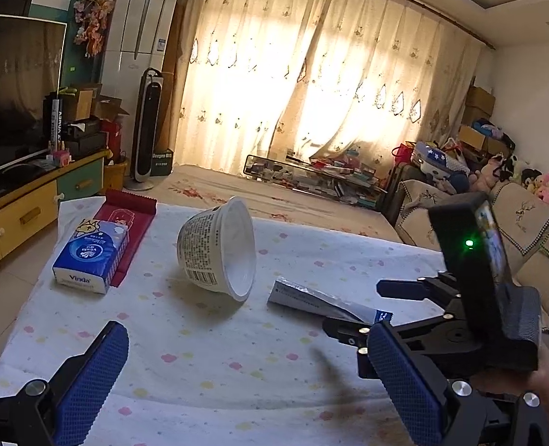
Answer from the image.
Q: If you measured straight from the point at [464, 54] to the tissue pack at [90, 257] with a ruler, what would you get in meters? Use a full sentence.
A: distance from the point at [464, 54] to the tissue pack at [90, 257] is roughly 3.40 m
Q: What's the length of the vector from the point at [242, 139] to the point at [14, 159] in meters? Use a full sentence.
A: Measured in 3D, the distance from the point at [242, 139] to the point at [14, 159] is 1.98 m.
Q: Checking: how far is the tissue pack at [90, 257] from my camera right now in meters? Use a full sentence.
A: The range from the camera to the tissue pack at [90, 257] is 0.22 m.
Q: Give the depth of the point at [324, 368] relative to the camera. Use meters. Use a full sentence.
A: The point at [324, 368] appears at a camera distance of 0.22 m.
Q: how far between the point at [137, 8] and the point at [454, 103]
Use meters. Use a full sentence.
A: The distance separating the point at [137, 8] and the point at [454, 103] is roughly 2.99 m.
